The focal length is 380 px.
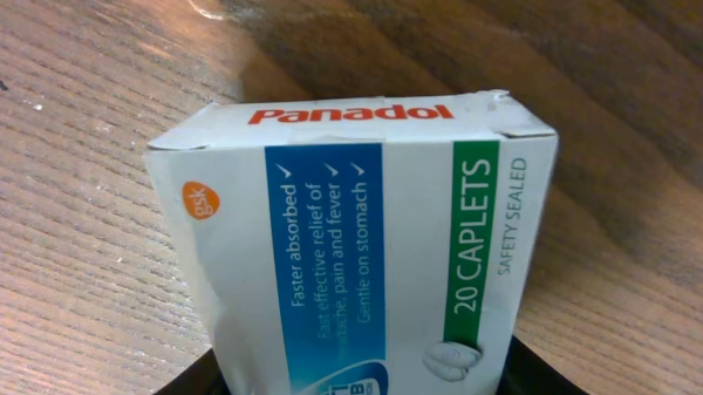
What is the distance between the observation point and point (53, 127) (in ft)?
0.261

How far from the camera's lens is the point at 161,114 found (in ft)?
0.254

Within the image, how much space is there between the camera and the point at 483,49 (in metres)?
0.070

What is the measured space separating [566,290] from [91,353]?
0.414ft

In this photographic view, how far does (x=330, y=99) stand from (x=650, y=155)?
0.067 m

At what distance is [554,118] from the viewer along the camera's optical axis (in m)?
0.075

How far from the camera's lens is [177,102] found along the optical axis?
7.6cm

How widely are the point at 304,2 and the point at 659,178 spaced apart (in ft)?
0.268

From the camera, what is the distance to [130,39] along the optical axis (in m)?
0.072

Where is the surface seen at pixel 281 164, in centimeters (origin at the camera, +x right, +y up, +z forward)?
(-0.8, 0.4, 4.7)

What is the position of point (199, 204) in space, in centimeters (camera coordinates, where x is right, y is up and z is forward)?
(-2.0, -0.1, 5.0)

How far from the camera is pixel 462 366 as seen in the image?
6.1 centimetres

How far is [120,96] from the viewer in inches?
3.01

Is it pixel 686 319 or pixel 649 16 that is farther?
pixel 686 319

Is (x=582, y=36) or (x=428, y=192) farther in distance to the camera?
(x=582, y=36)

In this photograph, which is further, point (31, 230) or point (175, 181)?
point (31, 230)

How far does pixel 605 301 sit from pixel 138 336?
4.77 inches

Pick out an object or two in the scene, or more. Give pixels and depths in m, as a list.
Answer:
- Panadol box (357, 215): 0.049 m
